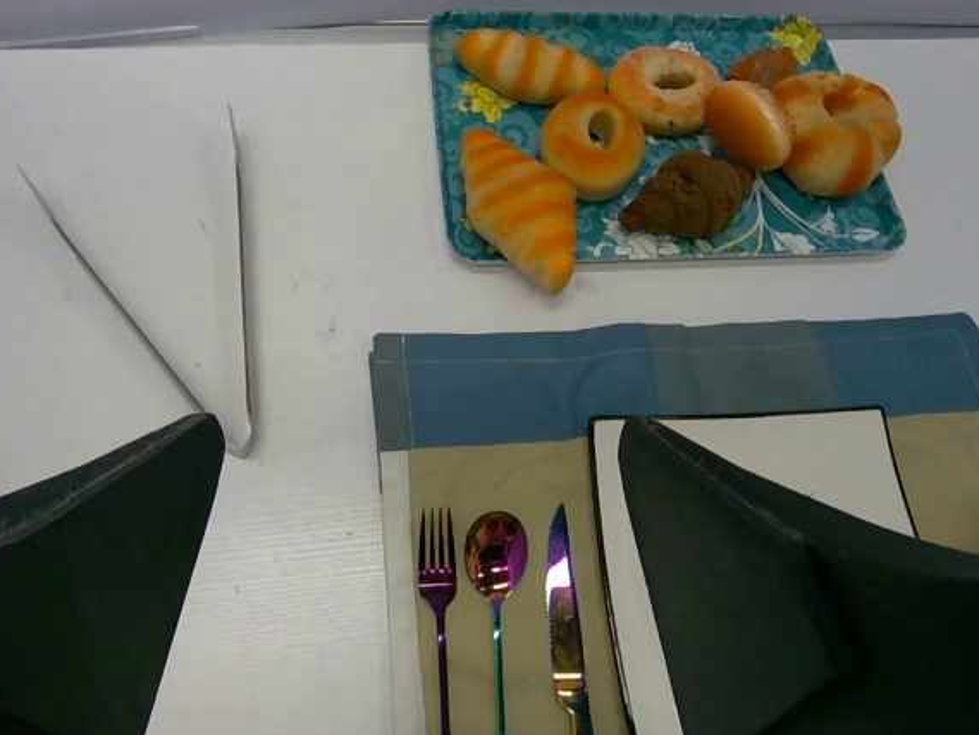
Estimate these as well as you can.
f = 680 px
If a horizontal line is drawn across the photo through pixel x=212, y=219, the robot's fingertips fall below it.
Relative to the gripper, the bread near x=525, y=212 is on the right.
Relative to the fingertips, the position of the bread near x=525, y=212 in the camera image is higher.
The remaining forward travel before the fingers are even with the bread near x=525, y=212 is 29.3 centimetres.
